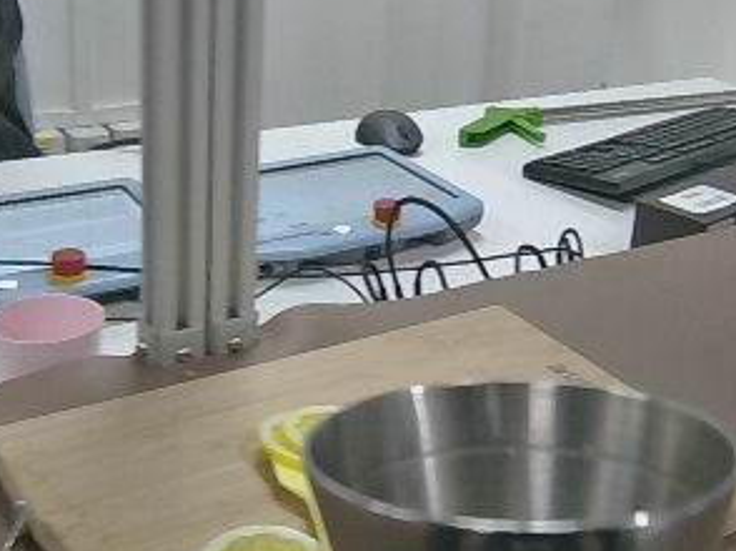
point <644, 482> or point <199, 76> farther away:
point <199, 76>
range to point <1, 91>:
142 cm
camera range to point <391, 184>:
124 cm
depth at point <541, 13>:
265 cm
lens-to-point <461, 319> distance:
74 cm
